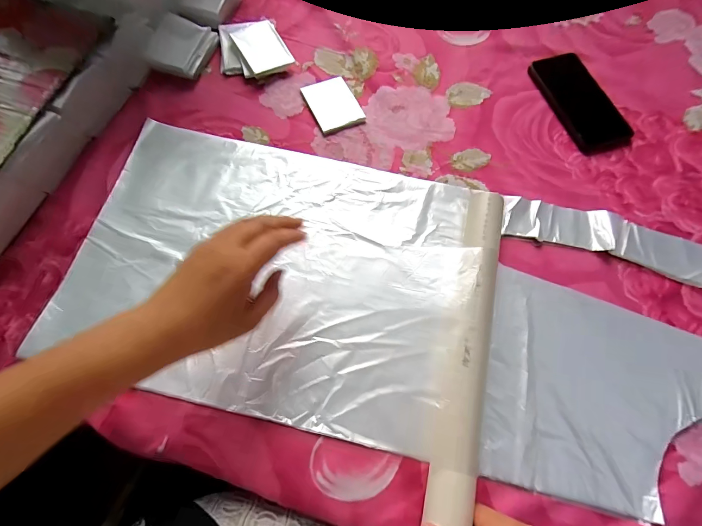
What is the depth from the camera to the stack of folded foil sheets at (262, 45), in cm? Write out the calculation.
Edge pixels: (248, 24), (278, 72)
Actual span across the line of sight ~ 8.1 cm
Span in the image = sqrt((278 - 248)**2 + (72 - 24)**2) = 57 px
Focal length ~ 330 px
Depth = focal length * actual span / span in the image = 330 * 8.1 / 57 = 46.9 cm
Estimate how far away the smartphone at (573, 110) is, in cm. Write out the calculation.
Edge pixels: (545, 58), (611, 150)
Actual span across the line of sight ~ 16.0 cm
Span in the image = sqrt((611 - 545)**2 + (150 - 58)**2) = 113 px
Depth = focal length * actual span / span in the image = 330 * 16.0 / 113 = 46.7 cm
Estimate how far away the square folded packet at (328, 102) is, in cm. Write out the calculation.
Edge pixels: (320, 82), (346, 128)
Actual span across the line of sight ~ 7.3 cm
Span in the image = sqrt((346 - 320)**2 + (128 - 82)**2) = 53 px
Depth = focal length * actual span / span in the image = 330 * 7.3 / 53 = 45.5 cm
